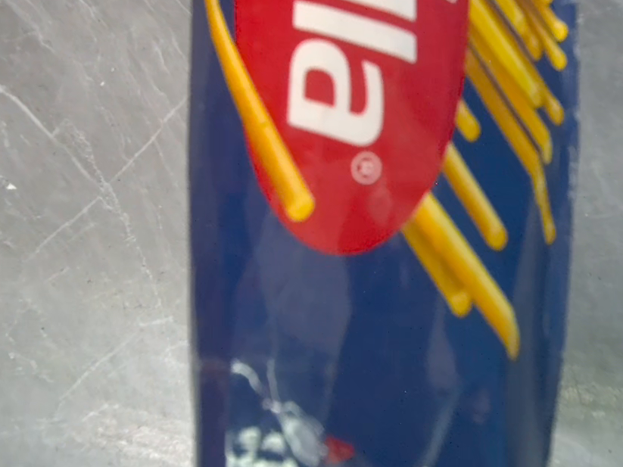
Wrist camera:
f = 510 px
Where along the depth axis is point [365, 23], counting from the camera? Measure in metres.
About 0.06 m from the camera.
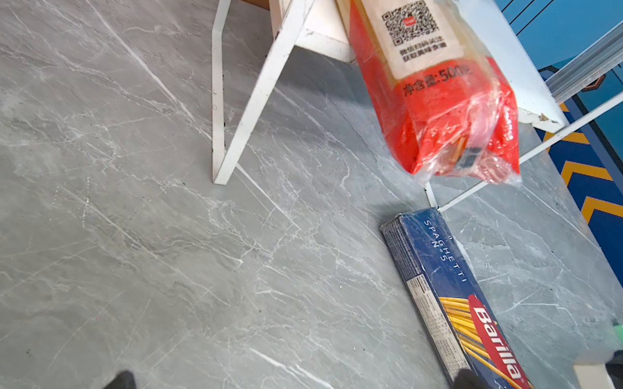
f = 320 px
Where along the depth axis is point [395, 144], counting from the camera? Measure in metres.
About 0.17 m from the camera.
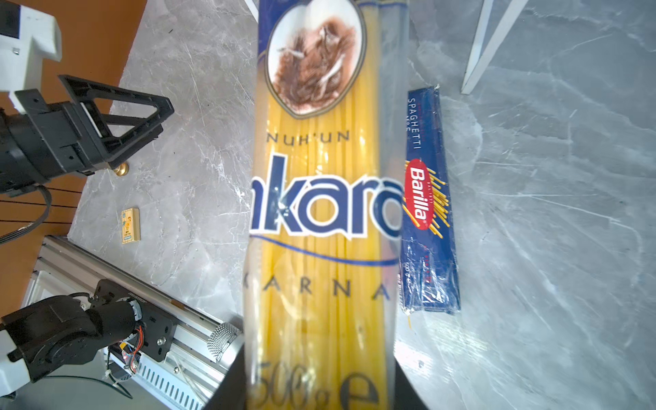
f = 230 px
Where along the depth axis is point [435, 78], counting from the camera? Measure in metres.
About 0.34 m from the camera.
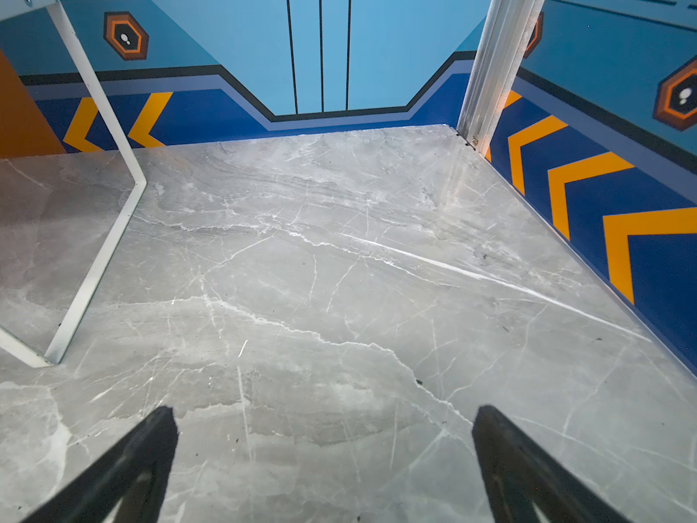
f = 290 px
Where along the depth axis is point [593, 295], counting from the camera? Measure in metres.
About 0.24 m from the camera.
